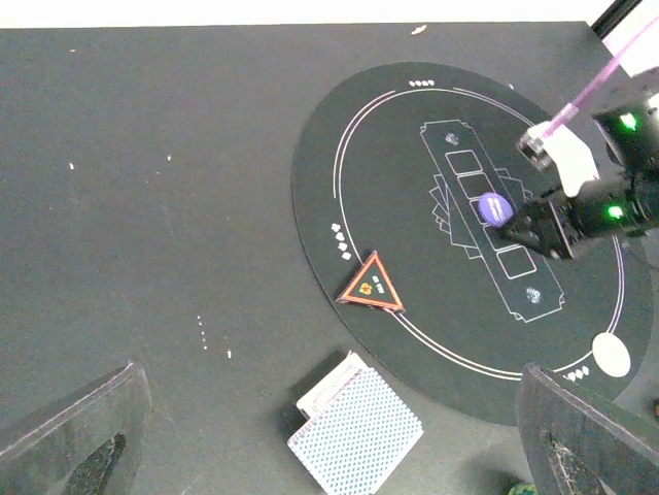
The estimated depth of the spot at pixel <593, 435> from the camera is 0.071 m.
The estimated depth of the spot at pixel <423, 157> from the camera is 0.500 m.
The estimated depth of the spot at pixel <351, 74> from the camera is 0.526 m.
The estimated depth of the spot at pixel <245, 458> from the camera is 0.314 m.
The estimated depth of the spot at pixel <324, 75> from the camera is 0.512 m.
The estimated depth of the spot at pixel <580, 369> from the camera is 0.432 m.
